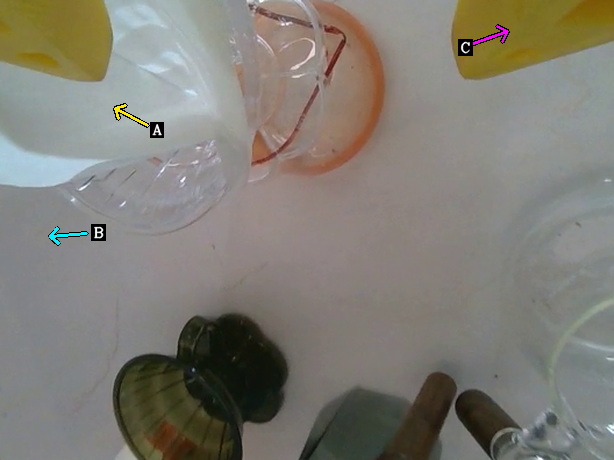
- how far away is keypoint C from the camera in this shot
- 7.5 cm
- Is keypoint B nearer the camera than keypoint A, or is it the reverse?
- keypoint A
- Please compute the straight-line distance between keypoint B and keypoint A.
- 34.7 cm
